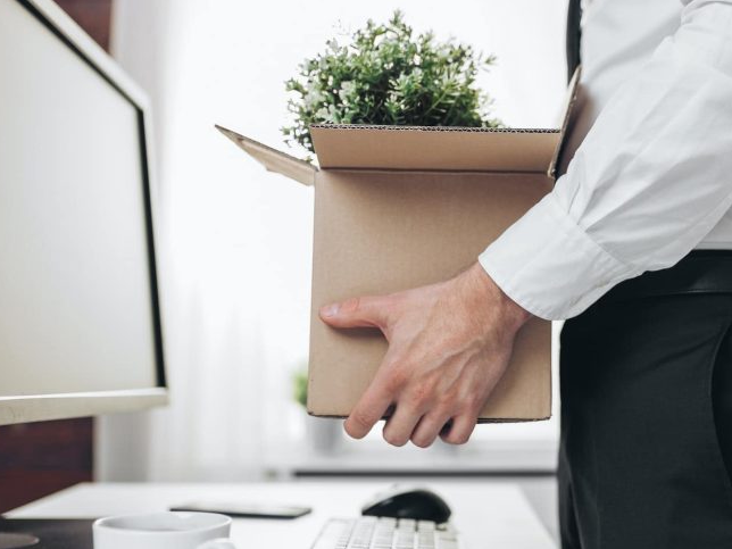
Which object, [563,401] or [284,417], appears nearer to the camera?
[563,401]

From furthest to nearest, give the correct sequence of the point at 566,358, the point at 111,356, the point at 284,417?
1. the point at 284,417
2. the point at 111,356
3. the point at 566,358

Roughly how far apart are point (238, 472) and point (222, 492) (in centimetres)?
51

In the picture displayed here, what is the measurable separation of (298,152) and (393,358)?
0.89ft

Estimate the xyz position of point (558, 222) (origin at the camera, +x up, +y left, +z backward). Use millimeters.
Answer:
(39, -145, -651)

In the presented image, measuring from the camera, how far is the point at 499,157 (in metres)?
0.70

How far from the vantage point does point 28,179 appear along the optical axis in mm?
865

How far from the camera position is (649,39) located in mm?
741

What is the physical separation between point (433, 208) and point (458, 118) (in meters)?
0.10

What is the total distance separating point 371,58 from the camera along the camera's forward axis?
74 cm

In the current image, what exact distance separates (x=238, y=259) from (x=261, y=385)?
0.27 m

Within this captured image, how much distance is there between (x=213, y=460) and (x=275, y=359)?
0.24 meters

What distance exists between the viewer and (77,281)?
969 millimetres

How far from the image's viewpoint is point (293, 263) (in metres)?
1.87

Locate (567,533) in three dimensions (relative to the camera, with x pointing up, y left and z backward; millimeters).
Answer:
(-282, -220, -952)

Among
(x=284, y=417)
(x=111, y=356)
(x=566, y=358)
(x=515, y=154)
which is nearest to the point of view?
(x=515, y=154)

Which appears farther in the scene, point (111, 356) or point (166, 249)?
point (166, 249)

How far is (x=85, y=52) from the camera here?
1051mm

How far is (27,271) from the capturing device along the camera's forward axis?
843 millimetres

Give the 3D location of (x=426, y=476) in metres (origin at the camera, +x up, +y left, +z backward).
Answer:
(-0.43, -0.13, -1.87)

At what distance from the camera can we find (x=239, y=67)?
1.88 metres

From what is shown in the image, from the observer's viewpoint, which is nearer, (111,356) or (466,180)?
(466,180)

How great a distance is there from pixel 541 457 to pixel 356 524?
98 cm
